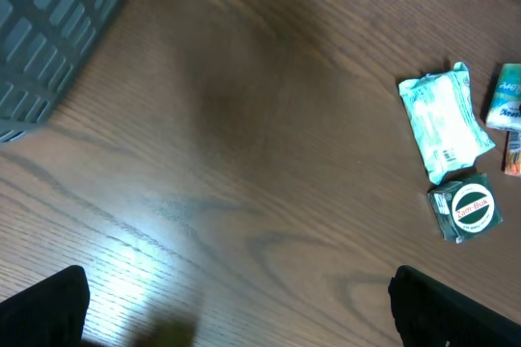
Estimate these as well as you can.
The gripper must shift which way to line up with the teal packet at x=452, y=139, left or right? Right.
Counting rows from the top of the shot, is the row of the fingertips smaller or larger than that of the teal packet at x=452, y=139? Larger.
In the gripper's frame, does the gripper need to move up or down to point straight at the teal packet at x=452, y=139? Down.
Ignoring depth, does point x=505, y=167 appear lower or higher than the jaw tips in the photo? Higher.
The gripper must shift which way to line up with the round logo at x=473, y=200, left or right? Right.
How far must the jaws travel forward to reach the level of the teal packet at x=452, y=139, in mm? 254 mm.
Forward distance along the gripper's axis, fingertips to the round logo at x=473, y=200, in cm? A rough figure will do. 24 cm.
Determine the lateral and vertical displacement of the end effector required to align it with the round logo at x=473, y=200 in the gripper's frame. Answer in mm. 270 mm right, 112 mm down.
